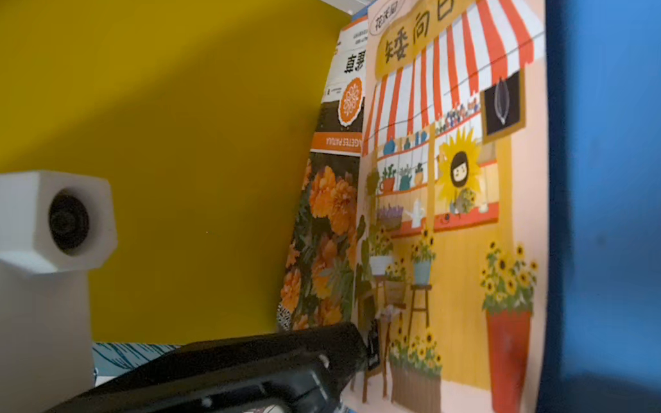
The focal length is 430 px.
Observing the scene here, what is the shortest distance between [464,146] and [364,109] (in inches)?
3.63

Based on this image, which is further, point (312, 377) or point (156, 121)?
point (156, 121)

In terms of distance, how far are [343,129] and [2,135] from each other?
14.8 cm

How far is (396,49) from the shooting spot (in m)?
0.184

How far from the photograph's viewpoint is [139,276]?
0.850ft

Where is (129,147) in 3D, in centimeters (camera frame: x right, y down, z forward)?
(-9.5, -2.8, 25.2)

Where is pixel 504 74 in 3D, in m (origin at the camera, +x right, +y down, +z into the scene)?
(0.047, -0.034, 0.109)

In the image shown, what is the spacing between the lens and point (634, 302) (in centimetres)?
7.4

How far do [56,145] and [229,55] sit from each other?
89mm

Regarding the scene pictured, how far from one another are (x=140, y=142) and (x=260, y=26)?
0.281 ft

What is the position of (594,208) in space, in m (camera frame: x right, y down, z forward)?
(0.059, 0.001, 0.086)

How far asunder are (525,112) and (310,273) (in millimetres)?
157

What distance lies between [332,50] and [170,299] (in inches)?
6.37

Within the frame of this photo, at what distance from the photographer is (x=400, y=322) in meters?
0.148

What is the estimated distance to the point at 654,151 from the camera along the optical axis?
0.074m

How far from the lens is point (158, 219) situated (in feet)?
0.849

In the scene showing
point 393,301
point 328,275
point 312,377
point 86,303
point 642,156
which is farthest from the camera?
point 328,275

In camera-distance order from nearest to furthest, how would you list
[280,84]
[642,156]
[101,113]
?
[642,156], [101,113], [280,84]

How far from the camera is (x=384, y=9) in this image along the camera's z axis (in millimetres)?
204

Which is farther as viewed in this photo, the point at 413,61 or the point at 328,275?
the point at 328,275

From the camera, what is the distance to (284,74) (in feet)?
0.885

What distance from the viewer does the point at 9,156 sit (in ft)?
0.783
